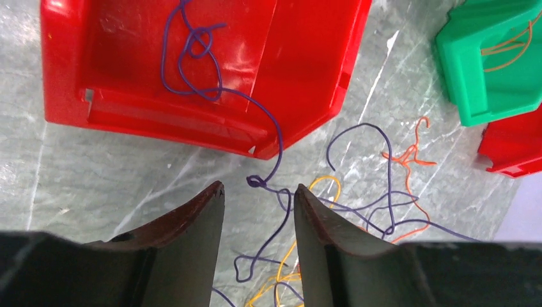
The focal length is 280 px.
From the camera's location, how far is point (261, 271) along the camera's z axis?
25.4 centimetres

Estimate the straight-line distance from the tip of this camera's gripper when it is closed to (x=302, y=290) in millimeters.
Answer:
63

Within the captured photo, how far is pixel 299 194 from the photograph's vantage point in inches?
4.97

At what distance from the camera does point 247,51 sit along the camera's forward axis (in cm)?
18.6

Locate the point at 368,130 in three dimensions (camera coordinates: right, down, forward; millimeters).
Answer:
(100, -25, 281)

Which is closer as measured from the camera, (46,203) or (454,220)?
(46,203)

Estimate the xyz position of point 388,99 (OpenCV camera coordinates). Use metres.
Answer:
(0.122, -0.058, 0.284)

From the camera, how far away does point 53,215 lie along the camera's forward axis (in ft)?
0.506

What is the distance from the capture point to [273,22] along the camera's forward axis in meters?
0.188

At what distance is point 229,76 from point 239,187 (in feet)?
0.274

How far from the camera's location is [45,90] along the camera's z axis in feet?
0.330

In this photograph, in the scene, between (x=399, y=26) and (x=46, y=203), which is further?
(x=399, y=26)

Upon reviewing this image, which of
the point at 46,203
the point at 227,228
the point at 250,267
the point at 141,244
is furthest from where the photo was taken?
the point at 250,267

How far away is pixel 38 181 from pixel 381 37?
0.281m

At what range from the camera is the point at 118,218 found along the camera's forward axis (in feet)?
0.569

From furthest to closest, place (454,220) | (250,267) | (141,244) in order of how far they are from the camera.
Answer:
(454,220), (250,267), (141,244)

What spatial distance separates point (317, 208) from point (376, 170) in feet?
0.743

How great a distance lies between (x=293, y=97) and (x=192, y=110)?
5.9cm

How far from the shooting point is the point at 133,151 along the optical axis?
0.549 ft

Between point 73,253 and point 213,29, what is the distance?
6.35 inches

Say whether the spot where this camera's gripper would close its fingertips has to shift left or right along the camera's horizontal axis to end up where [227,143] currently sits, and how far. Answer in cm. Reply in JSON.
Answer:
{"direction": "left", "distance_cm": 1.9}

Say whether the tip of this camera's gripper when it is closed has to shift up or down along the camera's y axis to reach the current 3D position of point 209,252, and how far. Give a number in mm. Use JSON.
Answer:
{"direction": "down", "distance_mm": 20}

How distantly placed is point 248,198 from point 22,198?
0.139m

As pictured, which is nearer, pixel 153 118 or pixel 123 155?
pixel 153 118

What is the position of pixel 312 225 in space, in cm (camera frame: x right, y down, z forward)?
(1.4, 2.2, 8.8)

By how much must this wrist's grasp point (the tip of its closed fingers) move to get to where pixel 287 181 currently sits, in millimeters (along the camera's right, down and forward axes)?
(21, 6, 92)

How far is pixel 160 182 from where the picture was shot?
0.595 ft
